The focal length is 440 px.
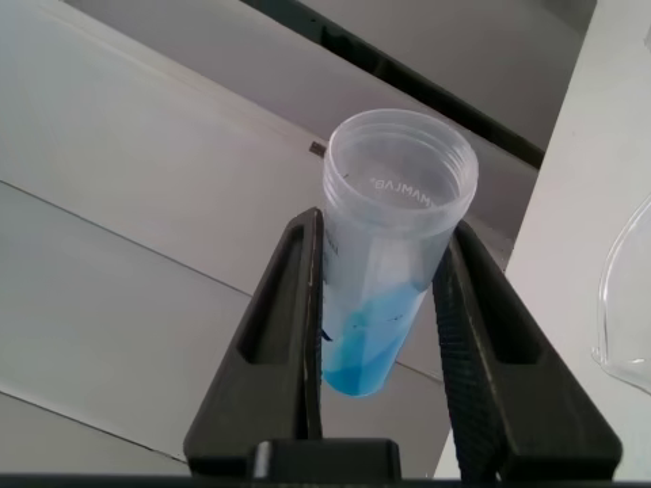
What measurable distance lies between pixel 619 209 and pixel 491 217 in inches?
34.06

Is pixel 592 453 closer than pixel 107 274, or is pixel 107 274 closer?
pixel 592 453

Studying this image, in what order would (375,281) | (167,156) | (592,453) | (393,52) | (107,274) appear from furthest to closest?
1. (393,52)
2. (107,274)
3. (167,156)
4. (375,281)
5. (592,453)

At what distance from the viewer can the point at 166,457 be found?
983 mm

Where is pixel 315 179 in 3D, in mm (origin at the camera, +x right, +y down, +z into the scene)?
(-20, -128, 871)

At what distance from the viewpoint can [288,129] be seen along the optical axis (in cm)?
83.9

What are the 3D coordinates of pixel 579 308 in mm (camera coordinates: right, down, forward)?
(168, 42, 285)

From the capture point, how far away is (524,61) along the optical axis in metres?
1.455

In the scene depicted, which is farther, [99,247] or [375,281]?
[99,247]

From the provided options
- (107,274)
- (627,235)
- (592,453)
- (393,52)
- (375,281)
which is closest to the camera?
(592,453)

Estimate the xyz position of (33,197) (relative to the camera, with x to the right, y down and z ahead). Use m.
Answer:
(-0.658, -0.106, 0.992)

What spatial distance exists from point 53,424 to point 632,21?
118.5 centimetres

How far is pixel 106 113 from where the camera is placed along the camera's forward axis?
85.5 centimetres

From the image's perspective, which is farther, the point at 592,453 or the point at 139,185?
the point at 139,185

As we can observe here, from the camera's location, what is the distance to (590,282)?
286 mm

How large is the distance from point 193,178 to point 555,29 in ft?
4.300

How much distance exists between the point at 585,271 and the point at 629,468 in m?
0.127

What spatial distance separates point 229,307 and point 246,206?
0.860 ft

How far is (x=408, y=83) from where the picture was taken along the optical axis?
147.7cm

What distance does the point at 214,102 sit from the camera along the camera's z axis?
2.695ft

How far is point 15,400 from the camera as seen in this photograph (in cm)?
94.2

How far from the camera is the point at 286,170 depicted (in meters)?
0.868

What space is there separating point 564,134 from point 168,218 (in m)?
0.806
